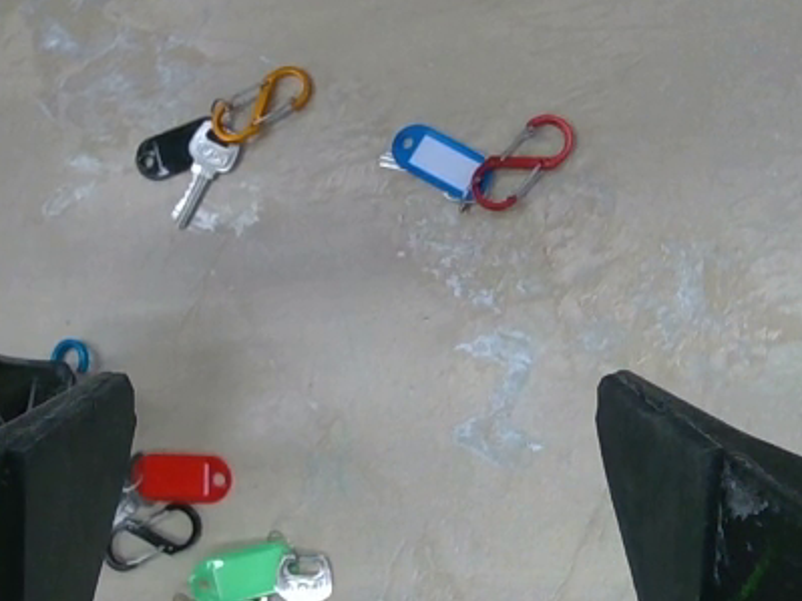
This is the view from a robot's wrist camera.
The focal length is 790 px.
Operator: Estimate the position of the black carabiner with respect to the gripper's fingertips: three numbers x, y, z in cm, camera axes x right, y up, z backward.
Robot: (-10.7, -8.9, -22.2)
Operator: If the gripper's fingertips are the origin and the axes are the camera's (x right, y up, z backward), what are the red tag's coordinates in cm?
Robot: (-9.4, -6.4, -21.9)
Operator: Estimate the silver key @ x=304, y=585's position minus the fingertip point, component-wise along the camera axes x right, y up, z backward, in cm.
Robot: (-2.7, -10.8, -19.9)
